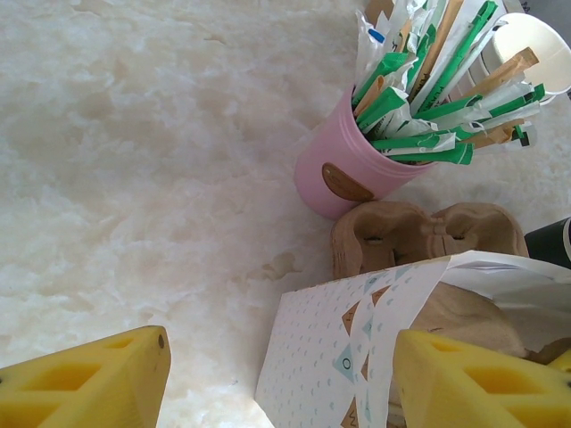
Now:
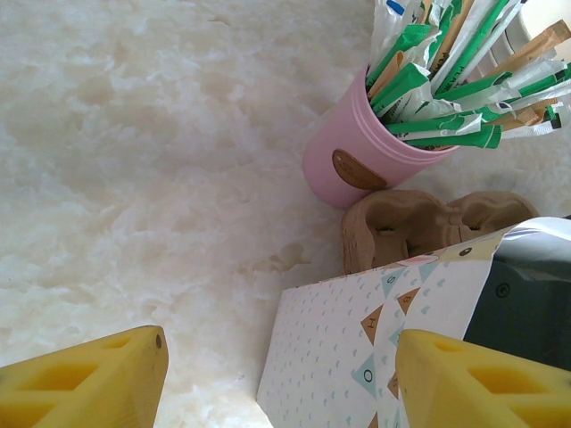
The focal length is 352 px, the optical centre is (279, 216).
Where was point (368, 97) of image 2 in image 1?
[353, 115]
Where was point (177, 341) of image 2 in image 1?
[172, 348]
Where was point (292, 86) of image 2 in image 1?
[284, 102]
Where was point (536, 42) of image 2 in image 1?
[507, 66]
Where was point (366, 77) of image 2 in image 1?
[352, 96]
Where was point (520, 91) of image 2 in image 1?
[491, 112]
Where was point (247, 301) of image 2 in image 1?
[241, 309]
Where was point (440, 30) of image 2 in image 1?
[417, 57]
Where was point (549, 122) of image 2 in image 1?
[518, 140]
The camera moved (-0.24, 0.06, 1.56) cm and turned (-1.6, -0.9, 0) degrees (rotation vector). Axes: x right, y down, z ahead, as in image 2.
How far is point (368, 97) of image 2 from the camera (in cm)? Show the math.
In image 1: (353, 115)
Lens distortion: small
Without the rotation = (353, 115) rotated by (1.6, 0.9, 0) degrees = (359, 104)
Disparity in x = 359 − 368 = -9 px, too small to triangulate
Estimated depth ≈ 26.8 cm
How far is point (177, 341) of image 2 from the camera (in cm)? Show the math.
In image 1: (172, 348)
Lens distortion: small
Without the rotation = (172, 348) rotated by (1.6, 0.9, 0) degrees = (179, 336)
Disparity in y = 336 − 341 = -5 px, too small to triangulate
Estimated depth ≈ 33.2 cm
